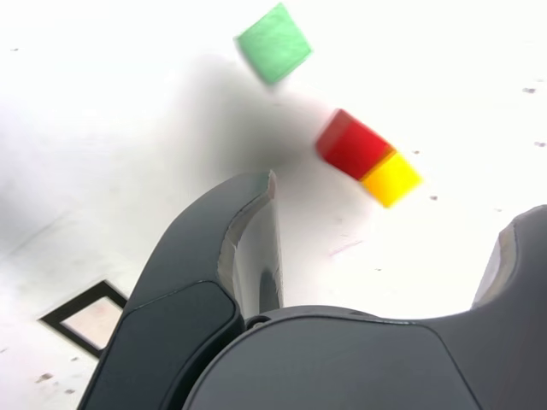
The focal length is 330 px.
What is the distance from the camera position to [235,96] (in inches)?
10.99

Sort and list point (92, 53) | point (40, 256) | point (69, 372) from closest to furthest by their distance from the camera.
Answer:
point (92, 53), point (40, 256), point (69, 372)

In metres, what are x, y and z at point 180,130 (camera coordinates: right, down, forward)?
(-0.079, -0.066, 0.290)

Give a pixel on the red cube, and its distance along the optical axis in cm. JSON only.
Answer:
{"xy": [352, 143], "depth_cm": 26.2}

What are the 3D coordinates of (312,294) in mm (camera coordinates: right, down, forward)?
(49, 105, 392)

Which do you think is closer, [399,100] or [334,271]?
[399,100]

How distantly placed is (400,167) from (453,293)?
0.734ft

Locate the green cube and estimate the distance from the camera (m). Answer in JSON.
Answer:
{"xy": [273, 43], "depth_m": 0.225}

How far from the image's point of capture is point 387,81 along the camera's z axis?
0.919ft

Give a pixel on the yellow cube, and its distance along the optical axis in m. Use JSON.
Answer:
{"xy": [391, 179], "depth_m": 0.280}

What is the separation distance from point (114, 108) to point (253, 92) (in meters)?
0.118

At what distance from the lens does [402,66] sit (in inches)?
10.81

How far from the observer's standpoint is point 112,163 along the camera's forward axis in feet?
0.987

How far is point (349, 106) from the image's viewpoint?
289mm

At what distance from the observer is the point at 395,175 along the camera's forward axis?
0.911 ft

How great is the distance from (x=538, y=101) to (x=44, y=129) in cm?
43.3

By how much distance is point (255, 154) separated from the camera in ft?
1.001

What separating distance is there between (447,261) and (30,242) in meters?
0.450

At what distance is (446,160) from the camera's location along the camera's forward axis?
31.8cm

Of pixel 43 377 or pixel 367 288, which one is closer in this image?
pixel 367 288
